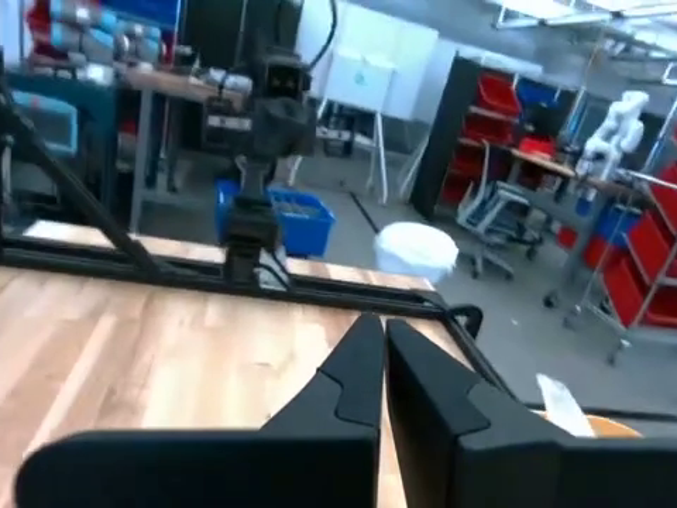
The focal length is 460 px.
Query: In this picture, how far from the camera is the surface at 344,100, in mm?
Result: It's about 4313 millimetres away.
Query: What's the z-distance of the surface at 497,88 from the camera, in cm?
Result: It's about 426.2 centimetres away.
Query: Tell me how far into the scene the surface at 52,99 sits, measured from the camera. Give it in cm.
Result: The surface at 52,99 sits about 203.9 centimetres away.
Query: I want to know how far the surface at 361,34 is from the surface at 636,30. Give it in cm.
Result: Just about 294.0 centimetres.
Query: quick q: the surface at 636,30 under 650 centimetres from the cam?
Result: Yes.
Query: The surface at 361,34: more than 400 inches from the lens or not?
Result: No.
